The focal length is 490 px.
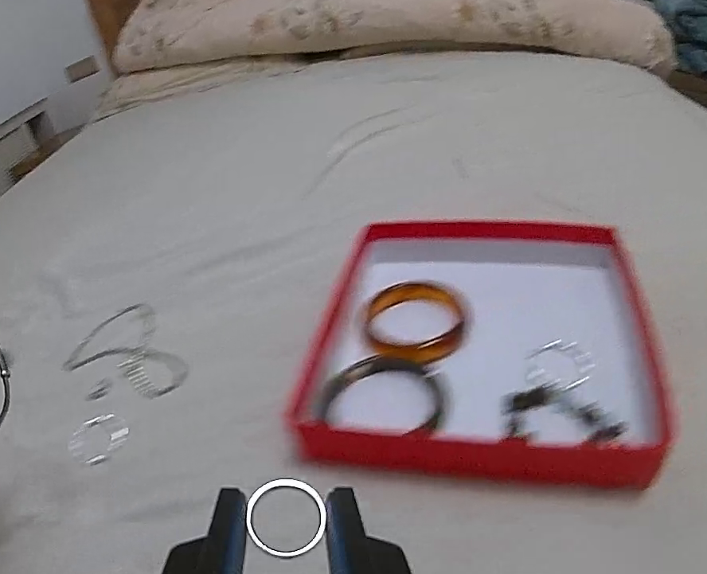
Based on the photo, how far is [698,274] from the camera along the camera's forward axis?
348 mm

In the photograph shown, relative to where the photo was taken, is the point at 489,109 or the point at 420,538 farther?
the point at 489,109

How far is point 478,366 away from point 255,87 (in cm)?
107.2

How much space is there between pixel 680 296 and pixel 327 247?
310 millimetres

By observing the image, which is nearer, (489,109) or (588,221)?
(588,221)

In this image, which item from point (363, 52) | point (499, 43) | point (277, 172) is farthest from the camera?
point (363, 52)

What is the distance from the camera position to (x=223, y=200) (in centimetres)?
57.9

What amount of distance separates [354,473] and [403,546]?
0.05m

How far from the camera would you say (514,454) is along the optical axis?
0.21m

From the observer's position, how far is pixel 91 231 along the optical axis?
0.60 metres

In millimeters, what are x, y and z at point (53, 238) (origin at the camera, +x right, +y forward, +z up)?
(-436, 627, 89)

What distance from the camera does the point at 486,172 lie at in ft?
1.76

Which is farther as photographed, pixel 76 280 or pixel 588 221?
pixel 76 280

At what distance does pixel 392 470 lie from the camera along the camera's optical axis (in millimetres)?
248

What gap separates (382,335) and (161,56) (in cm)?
137.5

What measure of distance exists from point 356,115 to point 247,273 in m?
0.46

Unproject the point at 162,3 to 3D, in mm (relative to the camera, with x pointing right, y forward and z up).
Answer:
(-576, 1334, 968)

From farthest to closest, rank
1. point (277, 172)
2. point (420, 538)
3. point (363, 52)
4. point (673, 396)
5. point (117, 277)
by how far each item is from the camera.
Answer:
1. point (363, 52)
2. point (277, 172)
3. point (117, 277)
4. point (673, 396)
5. point (420, 538)

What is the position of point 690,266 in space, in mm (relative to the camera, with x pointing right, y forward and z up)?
(298, 358, 33)

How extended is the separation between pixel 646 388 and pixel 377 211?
0.31 metres

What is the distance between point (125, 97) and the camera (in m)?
1.38

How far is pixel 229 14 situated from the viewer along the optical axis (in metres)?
1.26

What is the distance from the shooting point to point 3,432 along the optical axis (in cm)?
31.4
